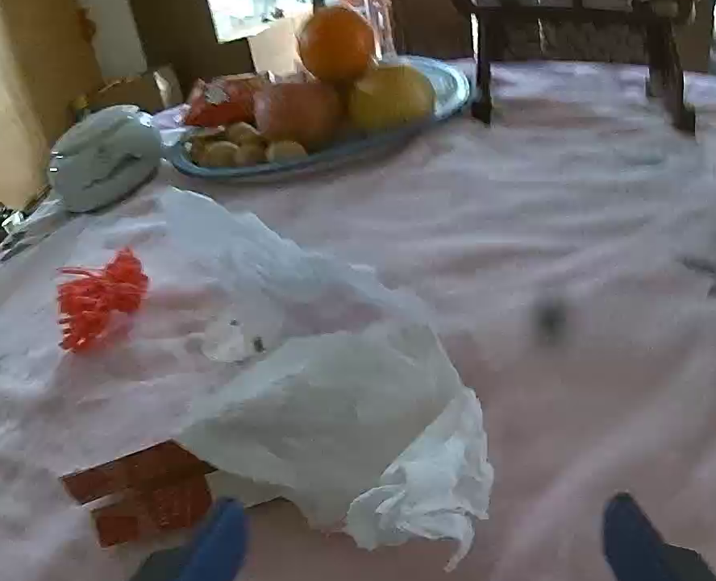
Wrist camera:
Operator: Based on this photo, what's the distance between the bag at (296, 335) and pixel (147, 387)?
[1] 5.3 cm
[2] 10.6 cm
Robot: 2
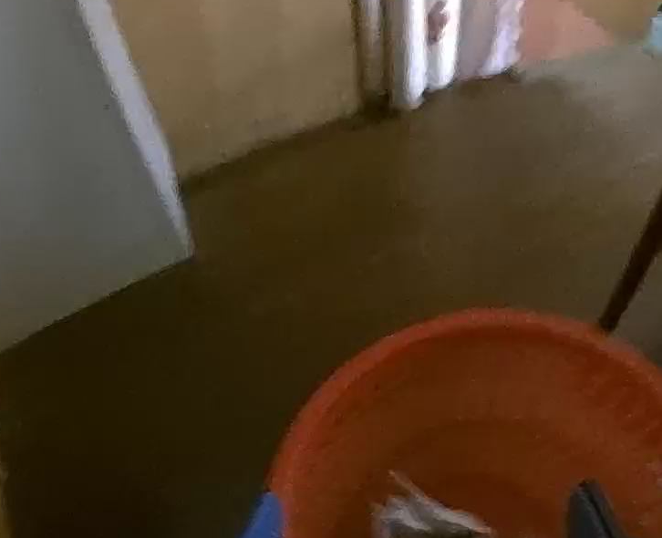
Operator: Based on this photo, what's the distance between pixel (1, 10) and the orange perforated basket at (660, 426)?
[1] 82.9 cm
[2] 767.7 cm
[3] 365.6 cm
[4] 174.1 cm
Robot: 1
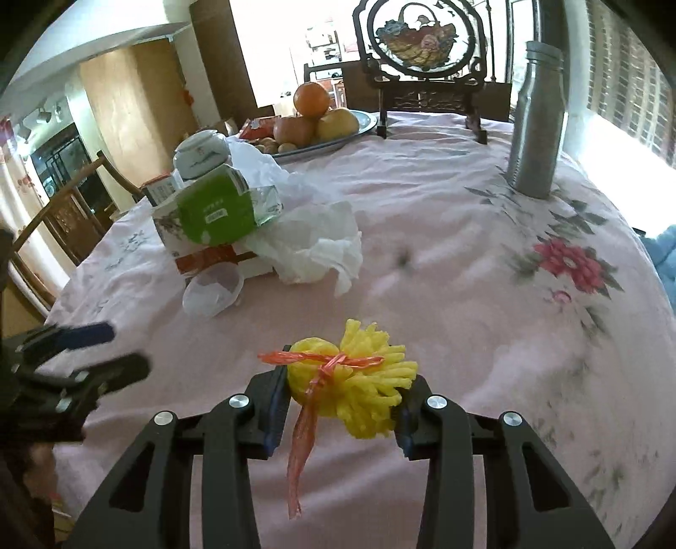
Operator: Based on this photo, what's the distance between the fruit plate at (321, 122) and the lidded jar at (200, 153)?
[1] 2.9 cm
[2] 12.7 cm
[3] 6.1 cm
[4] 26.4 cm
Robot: 4
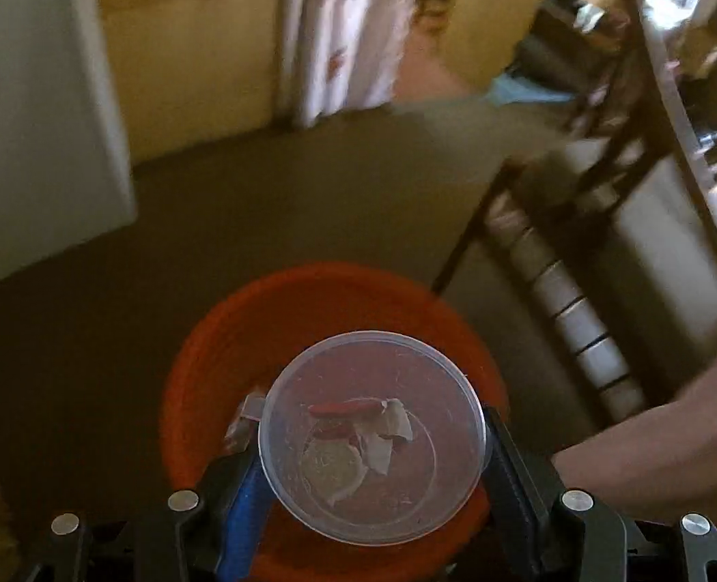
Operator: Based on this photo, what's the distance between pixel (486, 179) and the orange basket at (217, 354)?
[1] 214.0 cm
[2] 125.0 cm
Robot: 2
